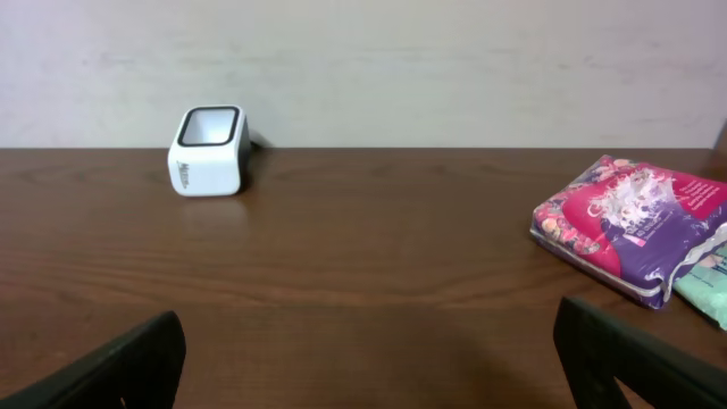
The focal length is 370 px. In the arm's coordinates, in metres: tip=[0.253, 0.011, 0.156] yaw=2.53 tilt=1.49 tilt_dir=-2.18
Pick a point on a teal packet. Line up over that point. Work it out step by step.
Teal packet: at (700, 285)
Spot straight below the gripper: below the picture
Offset right in the picture ~ 0.280 m
Offset up in the picture ~ 0.170 m
Picture right, in the arm's axes = (cos(yaw), sin(yaw)) = (cos(2.53), sin(2.53)) = (-0.819, 0.574)
Picture up, in the arm's axes = (-sin(yaw), cos(yaw)) = (-0.574, -0.819)
Move = offset right * picture right + offset up * picture up = 0.280 * (-0.819, 0.574) + 0.170 * (-0.574, -0.819) = (-0.327, 0.021) m
Target = tip + move = (0.253, 0.011) + (-0.327, 0.021) = (-0.074, 0.032) m
Distance to move = sqrt((-0.327)**2 + 0.021**2) = 0.328 m
Lined up before the move (within 0.02 m)? 0.328 >= 0.02, so no
